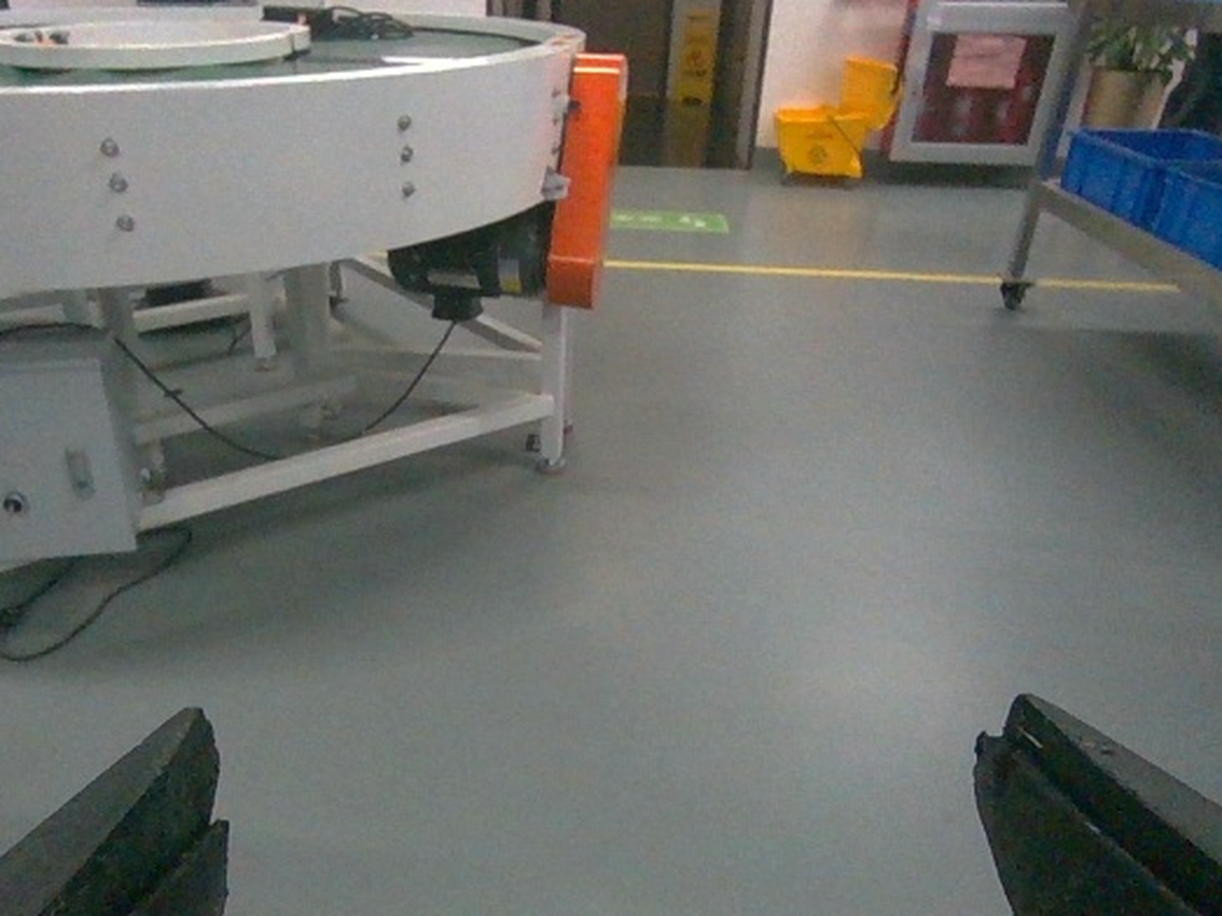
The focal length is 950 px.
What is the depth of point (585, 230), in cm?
165.2
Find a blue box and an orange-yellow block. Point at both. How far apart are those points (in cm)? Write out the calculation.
Blue box: pixel (1118, 169), depth ≈ 242.5 cm
Orange-yellow block: pixel (596, 87), depth ≈ 162.7 cm
Offset across the image ≈ 141.3 cm
Depth offset = 242.5 - 162.7 = 79.8 cm
Total distance = √(offset across the image² + depth offset²) = √(141.3² + 79.8²) = 162.3 cm
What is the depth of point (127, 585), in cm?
169.9
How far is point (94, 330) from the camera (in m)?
1.429
